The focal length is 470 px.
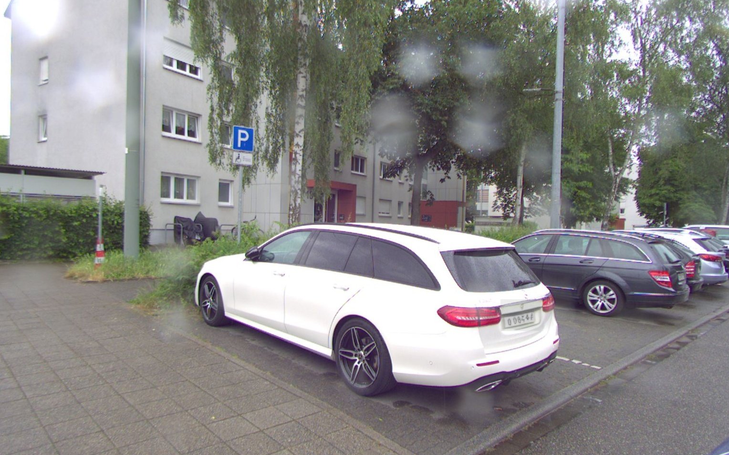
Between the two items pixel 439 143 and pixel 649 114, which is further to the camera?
pixel 649 114

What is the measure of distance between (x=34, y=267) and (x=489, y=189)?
5963cm

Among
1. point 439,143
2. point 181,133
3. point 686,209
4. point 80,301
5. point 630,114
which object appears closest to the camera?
point 80,301

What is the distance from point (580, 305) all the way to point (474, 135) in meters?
17.8

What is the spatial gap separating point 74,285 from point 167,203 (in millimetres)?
11369

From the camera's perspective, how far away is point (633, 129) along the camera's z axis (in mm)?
27878

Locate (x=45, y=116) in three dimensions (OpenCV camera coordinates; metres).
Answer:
(-15.15, -5.10, 21.50)

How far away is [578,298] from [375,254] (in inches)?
240

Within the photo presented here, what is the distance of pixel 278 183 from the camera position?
21651 millimetres

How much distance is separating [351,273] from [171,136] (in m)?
17.1

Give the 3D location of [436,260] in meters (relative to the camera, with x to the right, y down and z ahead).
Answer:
(0.60, 0.27, 4.02)

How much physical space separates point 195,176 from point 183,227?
2.87m

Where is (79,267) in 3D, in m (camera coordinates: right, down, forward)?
(-5.84, 0.78, 9.30)

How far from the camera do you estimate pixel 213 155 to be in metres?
11.8

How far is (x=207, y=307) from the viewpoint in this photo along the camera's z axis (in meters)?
6.38

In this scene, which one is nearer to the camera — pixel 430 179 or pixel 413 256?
pixel 413 256

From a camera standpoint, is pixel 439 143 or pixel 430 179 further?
pixel 430 179

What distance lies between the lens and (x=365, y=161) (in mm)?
33073

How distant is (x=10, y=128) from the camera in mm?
22985

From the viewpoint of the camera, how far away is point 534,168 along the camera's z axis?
29725 millimetres

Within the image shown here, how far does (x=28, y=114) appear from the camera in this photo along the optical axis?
72.2 ft

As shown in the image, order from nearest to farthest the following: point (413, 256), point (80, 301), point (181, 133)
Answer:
point (413, 256), point (80, 301), point (181, 133)

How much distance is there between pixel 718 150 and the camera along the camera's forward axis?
29.8 meters
